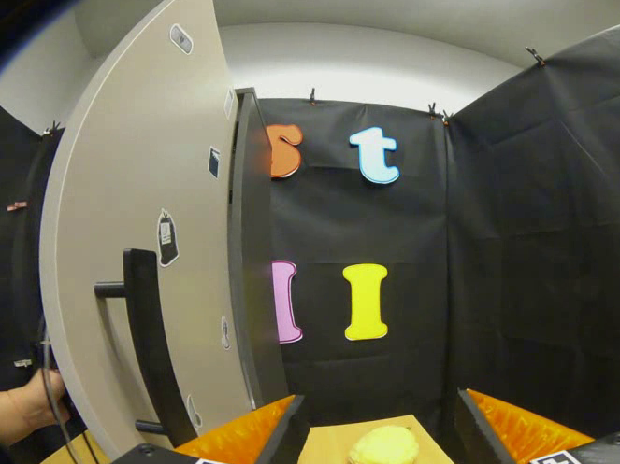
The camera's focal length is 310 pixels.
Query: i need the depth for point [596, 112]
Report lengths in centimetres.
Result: 39.9 centimetres
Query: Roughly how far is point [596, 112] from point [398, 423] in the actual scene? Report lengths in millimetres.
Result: 1103 millimetres
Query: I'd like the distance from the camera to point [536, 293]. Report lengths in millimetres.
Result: 594 millimetres
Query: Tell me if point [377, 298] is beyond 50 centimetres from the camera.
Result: yes
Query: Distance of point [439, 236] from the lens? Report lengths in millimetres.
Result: 1011 millimetres
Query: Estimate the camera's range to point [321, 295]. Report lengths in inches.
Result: 37.6 inches
